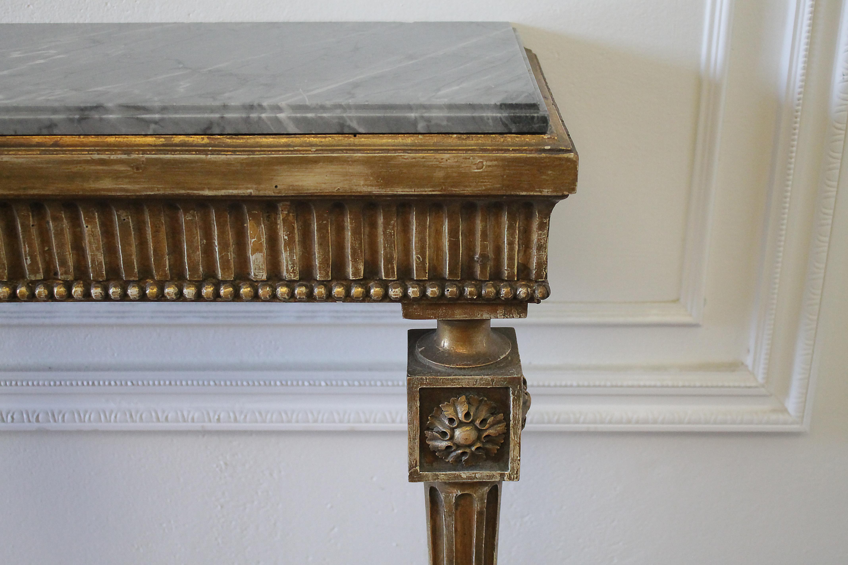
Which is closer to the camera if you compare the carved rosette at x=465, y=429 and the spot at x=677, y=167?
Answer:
carved rosette at x=465, y=429
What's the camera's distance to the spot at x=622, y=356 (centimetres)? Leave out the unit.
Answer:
97.1
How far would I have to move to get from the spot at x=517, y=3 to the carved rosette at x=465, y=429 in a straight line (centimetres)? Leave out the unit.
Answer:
39.5
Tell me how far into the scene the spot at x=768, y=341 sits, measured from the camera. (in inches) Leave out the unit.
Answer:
37.2
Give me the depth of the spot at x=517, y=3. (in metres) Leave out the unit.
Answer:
0.862
